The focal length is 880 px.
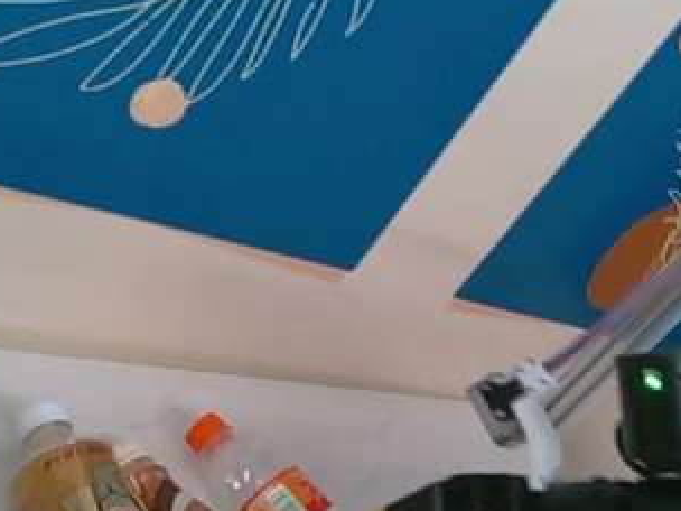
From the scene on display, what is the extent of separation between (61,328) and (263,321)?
6.50 inches

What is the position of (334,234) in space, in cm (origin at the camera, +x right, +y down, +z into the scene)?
(-0.4, -1.5, 70.5)

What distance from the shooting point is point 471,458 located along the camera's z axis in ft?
2.85

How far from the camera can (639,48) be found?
701mm

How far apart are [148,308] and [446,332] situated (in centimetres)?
31.2

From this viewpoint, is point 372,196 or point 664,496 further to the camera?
point 372,196

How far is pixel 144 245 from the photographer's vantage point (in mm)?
635

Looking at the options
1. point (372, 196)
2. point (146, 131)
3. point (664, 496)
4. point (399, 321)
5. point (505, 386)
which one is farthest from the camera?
point (399, 321)

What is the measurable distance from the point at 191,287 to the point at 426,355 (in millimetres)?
285

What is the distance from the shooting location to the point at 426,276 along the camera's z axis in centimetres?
78.7

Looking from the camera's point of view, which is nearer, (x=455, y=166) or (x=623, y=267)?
(x=455, y=166)

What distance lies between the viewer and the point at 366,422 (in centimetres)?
81.4

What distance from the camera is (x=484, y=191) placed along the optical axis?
29.20 inches

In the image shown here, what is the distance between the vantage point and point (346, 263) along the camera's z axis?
28.87 inches

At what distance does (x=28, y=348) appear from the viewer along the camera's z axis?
2.132 ft

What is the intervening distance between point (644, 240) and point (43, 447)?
2.047 feet

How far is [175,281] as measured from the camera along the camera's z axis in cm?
67.0

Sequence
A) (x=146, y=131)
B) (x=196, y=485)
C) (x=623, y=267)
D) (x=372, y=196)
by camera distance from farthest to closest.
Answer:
(x=623, y=267), (x=372, y=196), (x=196, y=485), (x=146, y=131)

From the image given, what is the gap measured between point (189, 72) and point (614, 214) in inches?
17.93

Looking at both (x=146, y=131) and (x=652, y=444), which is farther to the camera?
(x=146, y=131)

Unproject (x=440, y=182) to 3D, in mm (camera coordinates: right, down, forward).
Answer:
(80, -57, 714)

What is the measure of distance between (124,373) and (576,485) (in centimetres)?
36.4

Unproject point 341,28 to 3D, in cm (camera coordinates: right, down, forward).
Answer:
(0.1, -14.4, 58.3)
